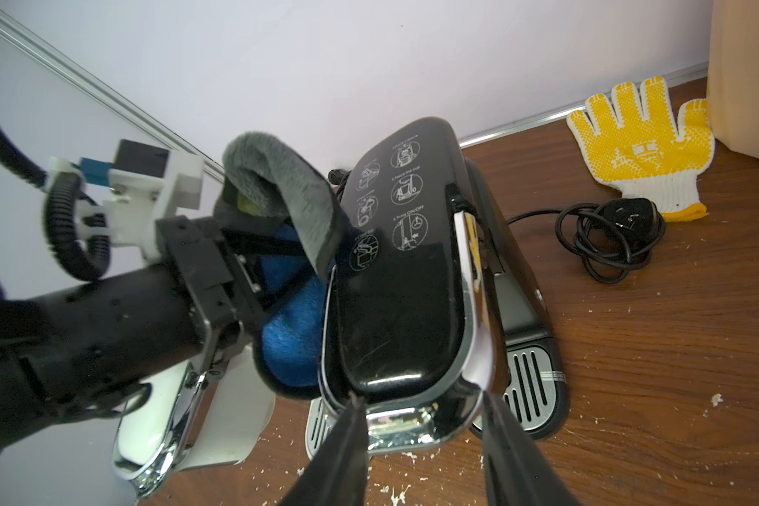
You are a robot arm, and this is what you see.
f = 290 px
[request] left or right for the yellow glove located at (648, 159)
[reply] right
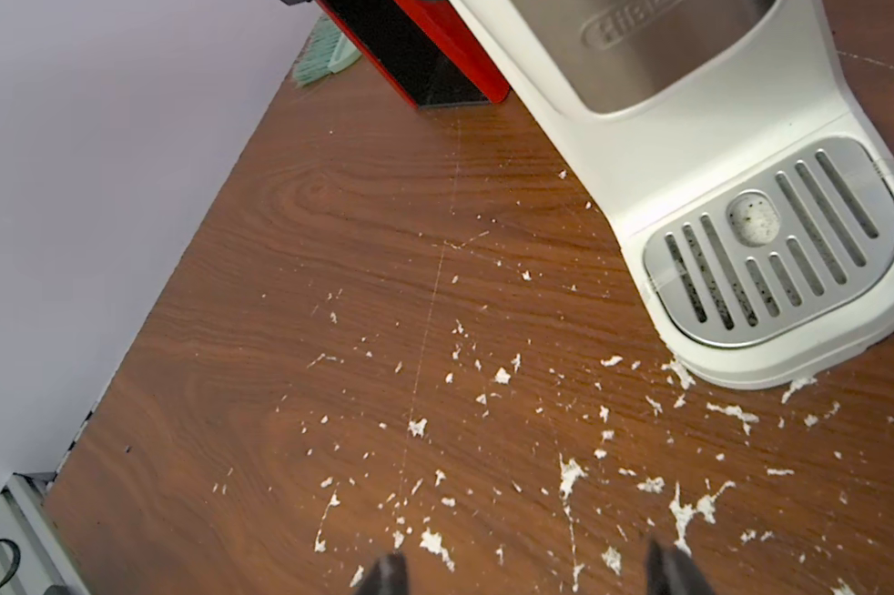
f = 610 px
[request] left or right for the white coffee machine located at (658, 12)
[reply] right
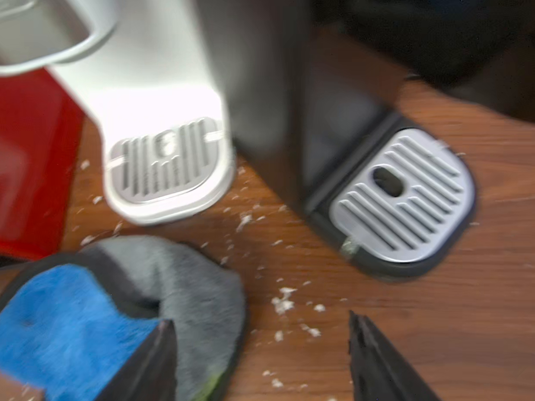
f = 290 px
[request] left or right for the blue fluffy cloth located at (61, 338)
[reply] left
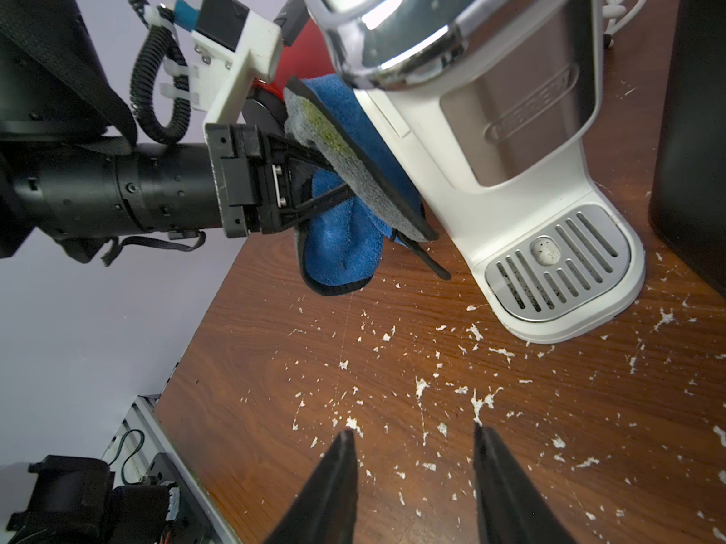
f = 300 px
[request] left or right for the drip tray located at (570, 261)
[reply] right
